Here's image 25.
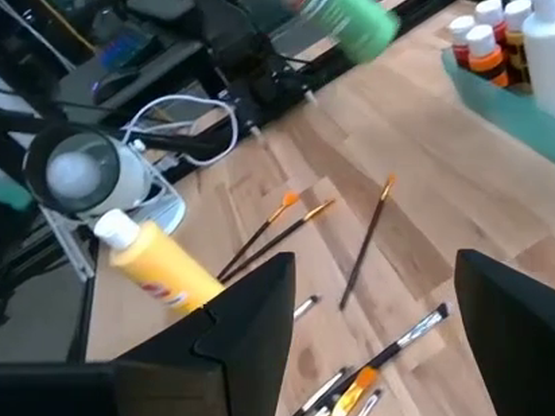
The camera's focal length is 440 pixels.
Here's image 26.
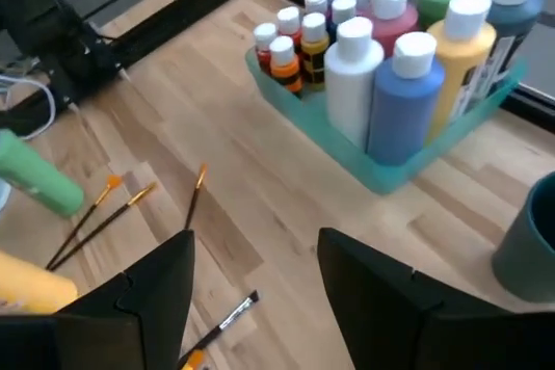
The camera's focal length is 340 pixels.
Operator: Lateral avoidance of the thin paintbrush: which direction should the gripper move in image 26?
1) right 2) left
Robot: 1)
